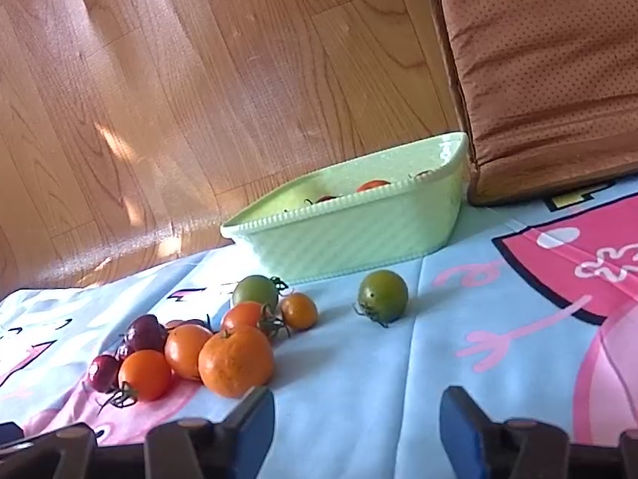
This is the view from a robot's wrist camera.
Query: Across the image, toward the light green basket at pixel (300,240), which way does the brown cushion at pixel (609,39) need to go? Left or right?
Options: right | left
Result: left
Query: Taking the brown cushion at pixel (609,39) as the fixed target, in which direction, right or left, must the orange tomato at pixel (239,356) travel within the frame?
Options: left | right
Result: right
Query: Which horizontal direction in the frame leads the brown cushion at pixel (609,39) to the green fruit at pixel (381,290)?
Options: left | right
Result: left
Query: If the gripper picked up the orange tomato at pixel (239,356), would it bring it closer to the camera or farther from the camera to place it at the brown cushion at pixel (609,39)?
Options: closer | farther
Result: farther
